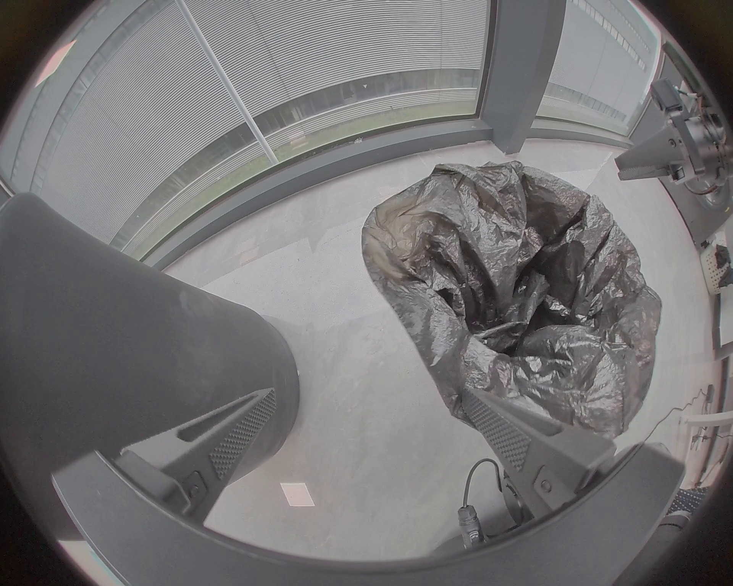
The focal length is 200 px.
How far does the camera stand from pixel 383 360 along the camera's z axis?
0.328m

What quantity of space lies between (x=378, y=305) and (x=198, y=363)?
0.282 meters

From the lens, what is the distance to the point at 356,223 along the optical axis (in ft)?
1.389

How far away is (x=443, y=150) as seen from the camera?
1.504ft

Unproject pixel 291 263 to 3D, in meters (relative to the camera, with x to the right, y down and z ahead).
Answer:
(-0.165, -0.066, 0.416)

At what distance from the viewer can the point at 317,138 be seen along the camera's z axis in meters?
0.428

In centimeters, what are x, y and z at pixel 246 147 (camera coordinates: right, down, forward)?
(-30.3, -37.0, 37.9)

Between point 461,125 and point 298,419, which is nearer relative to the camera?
point 298,419

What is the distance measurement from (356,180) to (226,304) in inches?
16.20

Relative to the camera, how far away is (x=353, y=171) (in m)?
0.473

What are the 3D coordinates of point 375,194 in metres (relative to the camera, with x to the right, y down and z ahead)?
(0.020, -0.236, 0.440)

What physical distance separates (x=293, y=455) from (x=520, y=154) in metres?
0.958

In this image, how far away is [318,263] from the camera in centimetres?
40.5

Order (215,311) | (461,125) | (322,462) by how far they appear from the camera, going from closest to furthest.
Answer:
(215,311) < (322,462) < (461,125)

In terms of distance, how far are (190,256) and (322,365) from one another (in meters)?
0.544

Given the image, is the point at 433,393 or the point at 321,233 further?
the point at 321,233

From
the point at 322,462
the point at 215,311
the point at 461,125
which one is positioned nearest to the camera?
the point at 215,311

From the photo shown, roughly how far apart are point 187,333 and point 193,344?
1.2 cm

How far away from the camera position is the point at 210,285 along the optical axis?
1.432 ft

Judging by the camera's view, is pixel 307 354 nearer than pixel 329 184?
Yes

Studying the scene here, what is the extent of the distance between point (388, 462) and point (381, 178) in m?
0.606

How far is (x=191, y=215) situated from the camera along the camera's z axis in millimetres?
461

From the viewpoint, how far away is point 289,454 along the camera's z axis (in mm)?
297
